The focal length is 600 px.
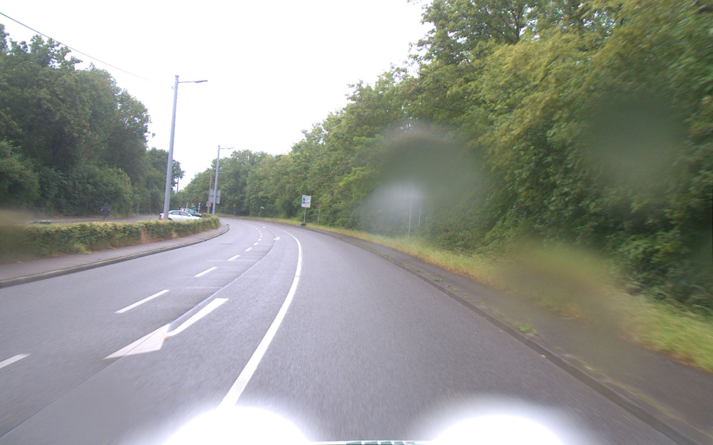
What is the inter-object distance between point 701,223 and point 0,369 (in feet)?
37.7

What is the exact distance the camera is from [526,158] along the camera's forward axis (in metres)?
14.3

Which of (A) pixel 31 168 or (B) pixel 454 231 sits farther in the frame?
(A) pixel 31 168

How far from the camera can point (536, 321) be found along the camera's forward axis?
8.81 metres

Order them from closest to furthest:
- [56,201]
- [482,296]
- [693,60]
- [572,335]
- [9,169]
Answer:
[572,335], [693,60], [482,296], [9,169], [56,201]

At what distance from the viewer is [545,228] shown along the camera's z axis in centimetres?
1619

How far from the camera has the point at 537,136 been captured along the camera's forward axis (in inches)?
572

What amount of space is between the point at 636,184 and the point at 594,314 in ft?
10.5

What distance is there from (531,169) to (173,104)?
25.7 m

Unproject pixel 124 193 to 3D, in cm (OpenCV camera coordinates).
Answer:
(-2965, -308, 7492)

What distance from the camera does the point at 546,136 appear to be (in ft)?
46.7

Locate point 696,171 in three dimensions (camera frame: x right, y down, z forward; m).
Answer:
(5.91, -0.79, 10.60)

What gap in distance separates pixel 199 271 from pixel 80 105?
2105 inches

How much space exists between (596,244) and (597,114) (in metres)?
3.90

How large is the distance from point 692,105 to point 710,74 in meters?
2.13

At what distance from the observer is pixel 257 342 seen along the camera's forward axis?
24.8 ft

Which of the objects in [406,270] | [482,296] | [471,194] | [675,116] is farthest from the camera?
[471,194]

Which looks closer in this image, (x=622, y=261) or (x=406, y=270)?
(x=622, y=261)

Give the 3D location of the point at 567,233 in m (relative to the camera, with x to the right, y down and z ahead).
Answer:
(5.51, 0.38, 16.13)

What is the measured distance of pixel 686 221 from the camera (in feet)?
32.6

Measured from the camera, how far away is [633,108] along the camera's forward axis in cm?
994

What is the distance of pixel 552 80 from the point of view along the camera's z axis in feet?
45.6
